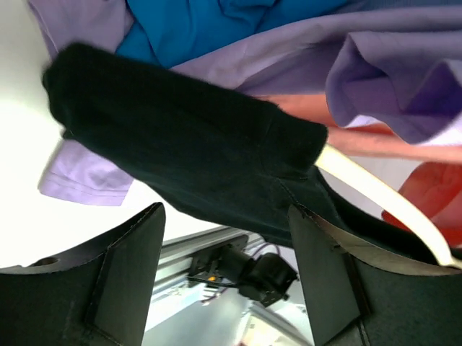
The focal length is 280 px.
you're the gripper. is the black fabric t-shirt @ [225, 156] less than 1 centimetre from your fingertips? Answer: No
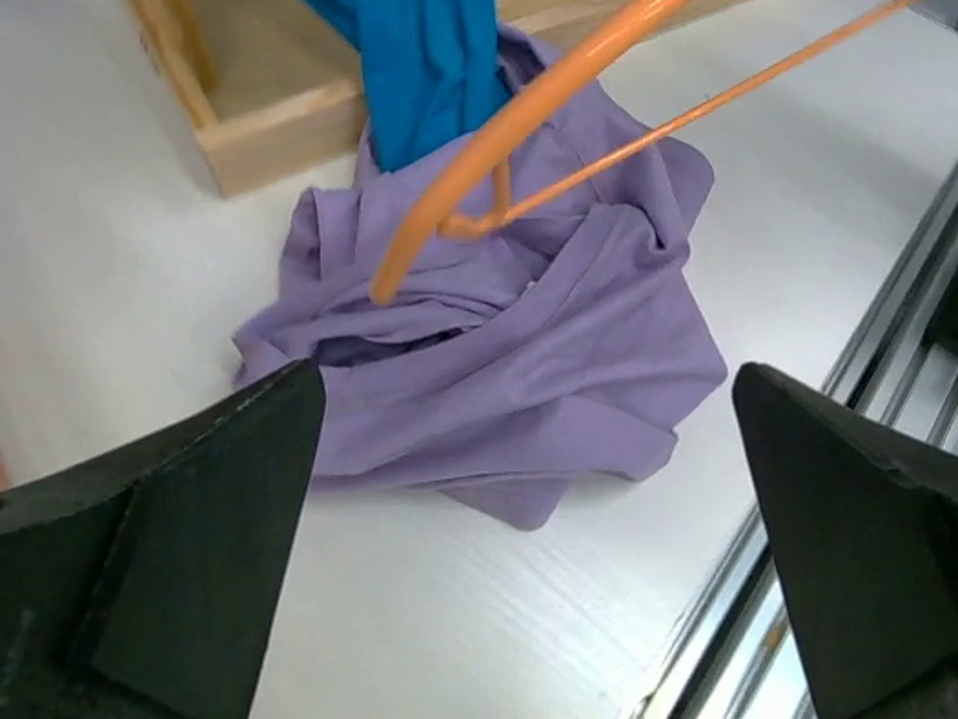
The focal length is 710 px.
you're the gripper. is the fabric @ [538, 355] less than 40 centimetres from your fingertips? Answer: Yes
